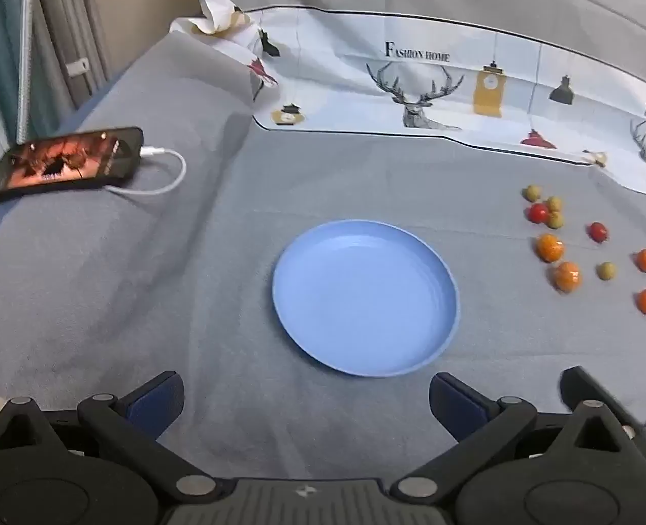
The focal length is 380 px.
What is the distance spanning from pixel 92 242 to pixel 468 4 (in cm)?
69.7

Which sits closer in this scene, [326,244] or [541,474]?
[541,474]

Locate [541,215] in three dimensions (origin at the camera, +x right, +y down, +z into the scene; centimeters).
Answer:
(32.9, -7.4, 50.0)

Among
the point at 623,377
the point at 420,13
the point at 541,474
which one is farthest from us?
the point at 420,13

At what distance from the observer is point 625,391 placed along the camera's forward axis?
338 mm

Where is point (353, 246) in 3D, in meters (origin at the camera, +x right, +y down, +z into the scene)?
(0.036, -0.019, 0.445)

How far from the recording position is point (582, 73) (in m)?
0.56

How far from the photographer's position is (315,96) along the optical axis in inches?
26.19

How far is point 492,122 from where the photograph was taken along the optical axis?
65.5cm

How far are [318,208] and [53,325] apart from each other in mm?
354

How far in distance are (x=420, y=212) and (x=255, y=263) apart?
0.23 meters

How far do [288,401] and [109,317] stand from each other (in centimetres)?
17.7

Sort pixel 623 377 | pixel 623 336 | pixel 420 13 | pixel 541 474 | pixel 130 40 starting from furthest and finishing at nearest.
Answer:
pixel 130 40 > pixel 420 13 > pixel 623 336 > pixel 623 377 > pixel 541 474

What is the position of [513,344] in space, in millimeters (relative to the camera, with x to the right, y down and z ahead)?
(215, 89, 380)

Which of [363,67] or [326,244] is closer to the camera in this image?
[326,244]

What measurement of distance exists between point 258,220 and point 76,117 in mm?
269

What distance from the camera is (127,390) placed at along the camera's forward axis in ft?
0.84

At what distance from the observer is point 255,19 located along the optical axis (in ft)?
1.84

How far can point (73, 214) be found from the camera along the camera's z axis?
261 mm

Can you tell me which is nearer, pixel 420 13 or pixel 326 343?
pixel 326 343

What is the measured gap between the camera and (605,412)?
0.08 meters

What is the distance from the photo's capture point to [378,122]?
640 millimetres

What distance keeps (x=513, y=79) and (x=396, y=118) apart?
262 mm
